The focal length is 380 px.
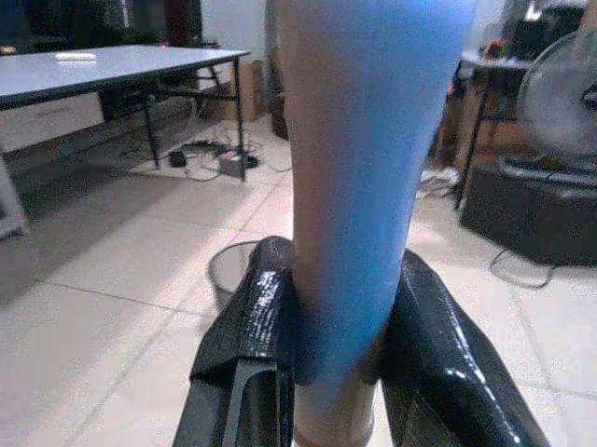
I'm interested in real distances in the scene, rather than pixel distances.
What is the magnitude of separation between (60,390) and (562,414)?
3.902 ft

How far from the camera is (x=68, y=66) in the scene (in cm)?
113.4

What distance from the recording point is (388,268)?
6.5 cm

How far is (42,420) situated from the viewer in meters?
0.84

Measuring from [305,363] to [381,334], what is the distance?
0.01 m

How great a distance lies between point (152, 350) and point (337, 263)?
3.527 feet

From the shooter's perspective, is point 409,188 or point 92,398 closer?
point 409,188

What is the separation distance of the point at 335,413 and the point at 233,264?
0.96 meters

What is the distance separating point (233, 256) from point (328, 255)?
976 millimetres

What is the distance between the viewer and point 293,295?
6.4cm

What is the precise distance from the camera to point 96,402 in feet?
2.88

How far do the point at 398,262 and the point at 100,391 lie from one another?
104.5 cm

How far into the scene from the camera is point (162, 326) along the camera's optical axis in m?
1.08

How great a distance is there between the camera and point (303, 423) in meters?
0.09

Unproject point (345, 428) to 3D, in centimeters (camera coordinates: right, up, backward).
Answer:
(1.0, -4.6, -8.5)

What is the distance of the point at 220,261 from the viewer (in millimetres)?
987

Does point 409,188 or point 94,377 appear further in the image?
point 94,377

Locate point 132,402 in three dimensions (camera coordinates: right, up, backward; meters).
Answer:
(-0.394, -0.412, -0.880)

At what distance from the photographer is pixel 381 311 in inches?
2.71

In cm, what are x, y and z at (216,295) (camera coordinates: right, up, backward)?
(-20.7, -17.0, -92.0)
